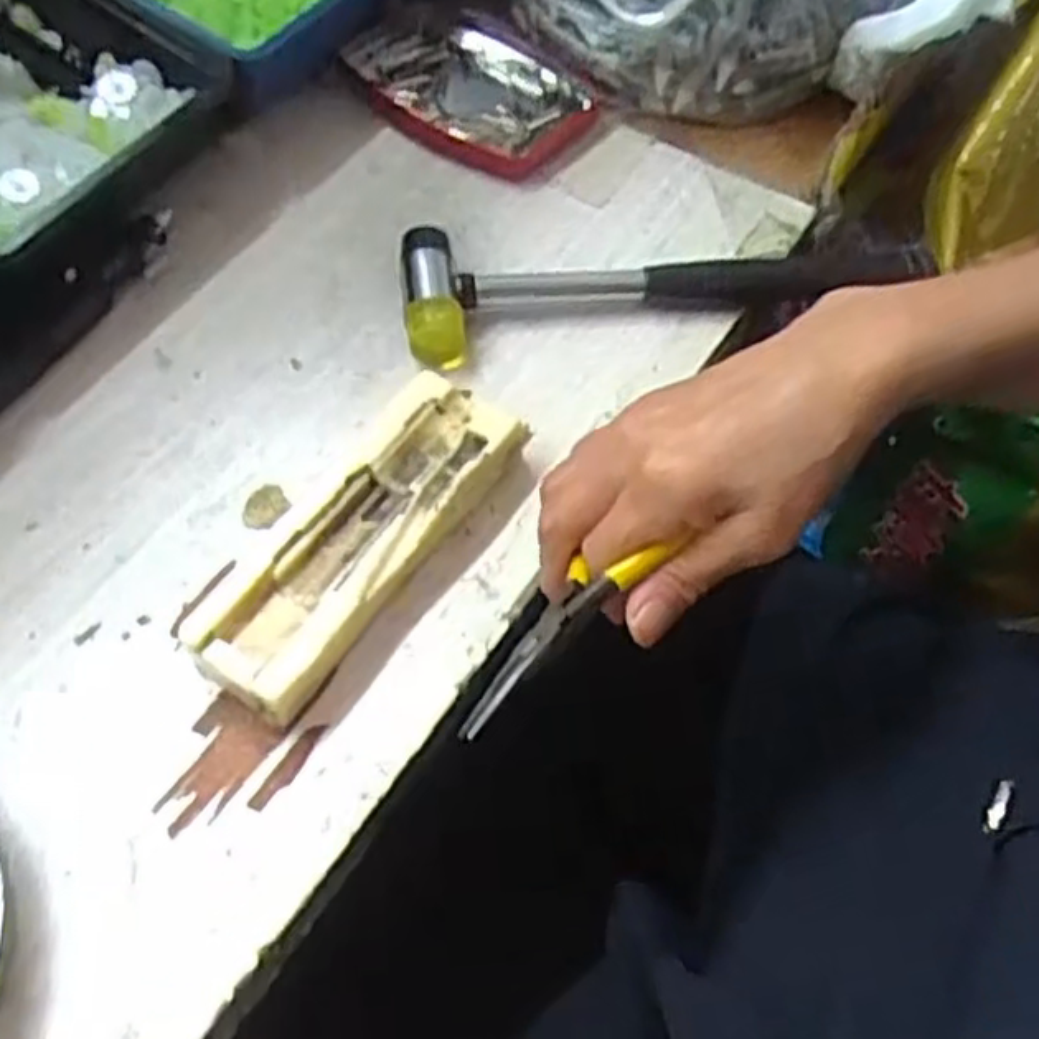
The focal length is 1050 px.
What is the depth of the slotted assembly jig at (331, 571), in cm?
37.4
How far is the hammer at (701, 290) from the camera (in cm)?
45.4
